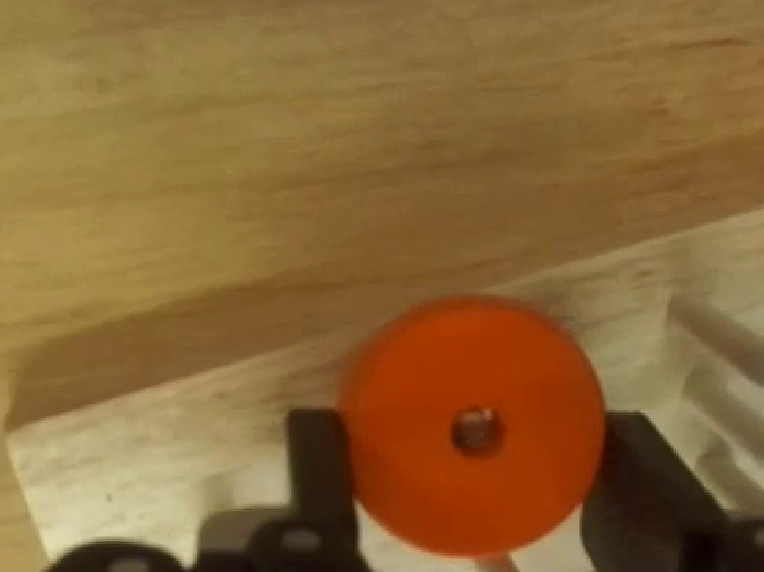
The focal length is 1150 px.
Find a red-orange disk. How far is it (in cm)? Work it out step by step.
Location: (472, 404)
Endpoints: (449, 299), (502, 554)
Apparent size = √((502 - 449)² + (554 - 299)²) = 260 px
Physical size ≈ 3.5 cm
Depth = focal length × physical size / apparent size = 1150 × 3.5 / 260 = 15.5 cm
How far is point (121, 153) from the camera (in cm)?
17.6
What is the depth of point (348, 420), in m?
0.154
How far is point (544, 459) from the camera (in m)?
0.151
